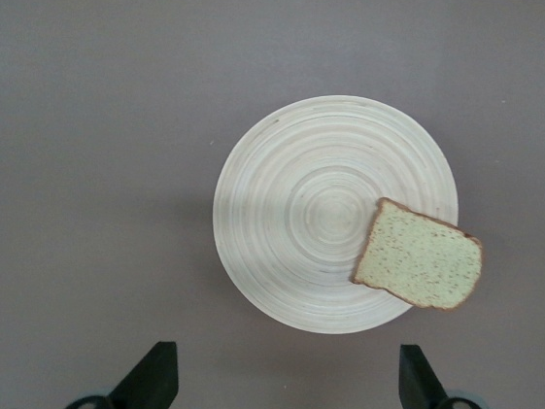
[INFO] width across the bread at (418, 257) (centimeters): 14.0
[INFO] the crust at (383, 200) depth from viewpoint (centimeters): 47.4
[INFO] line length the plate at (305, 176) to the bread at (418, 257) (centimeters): 17.4
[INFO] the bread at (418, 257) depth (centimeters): 46.6
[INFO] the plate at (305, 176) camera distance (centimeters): 47.8
